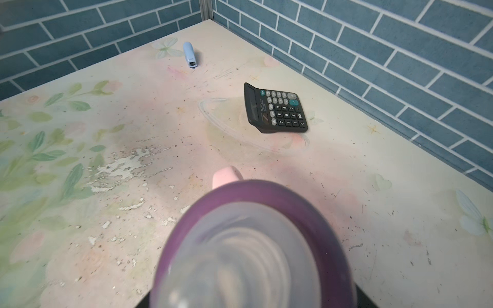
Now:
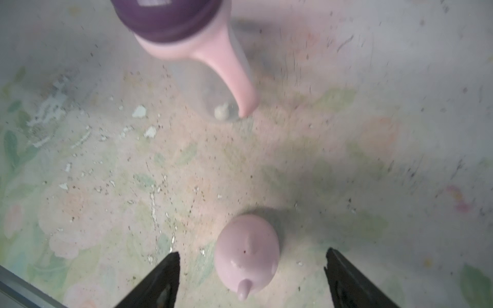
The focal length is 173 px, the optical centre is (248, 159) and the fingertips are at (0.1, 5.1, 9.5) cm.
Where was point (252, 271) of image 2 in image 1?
out of view
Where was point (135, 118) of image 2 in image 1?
[181, 214]
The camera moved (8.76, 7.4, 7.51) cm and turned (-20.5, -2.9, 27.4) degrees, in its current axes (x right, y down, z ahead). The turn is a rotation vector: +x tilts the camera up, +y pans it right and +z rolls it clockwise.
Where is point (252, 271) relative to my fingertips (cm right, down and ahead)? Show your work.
Match in image 1: out of view, so can't triangulate
Depth by eye ≈ 14.5 cm
Right of the camera ≈ 0.3 cm
Down from the camera ≈ 8.7 cm
Offset = (right, down, depth) − fingertips = (0.3, 8.7, 14.5) − (0.1, 5.1, 9.5) = (0.2, 3.6, 5.0) cm
If I closed now, would that point be between the fingertips? no
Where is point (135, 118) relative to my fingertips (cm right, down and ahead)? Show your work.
Match in image 1: (181, 214)
Lens distortion: small
Corrected for the turn = (181, 214) rotated by (20.5, 2.9, -27.4) degrees = (211, 173)
Shift in x = 211 − 135 = 76 px
Pixels from centre = 211 − 248 = -37 px
Depth = (focal length × move right − pixels from centre × move ahead) / shift = (173 × 8.76 − (-37) × 7.51) / 76 = (1515.48 − (-277.87)) / 76 = 1793.35 / 76 = 23.6 cm
Right of the camera ≈ -15.5 cm
Down from the camera ≈ -5.3 cm
Offset = (right, down, depth) − fingertips = (-15.5, -5.3, 23.6) − (0.1, 5.1, 9.5) = (-15.6, -10.4, 14.1) cm
If I closed now, would that point be between the fingertips? no
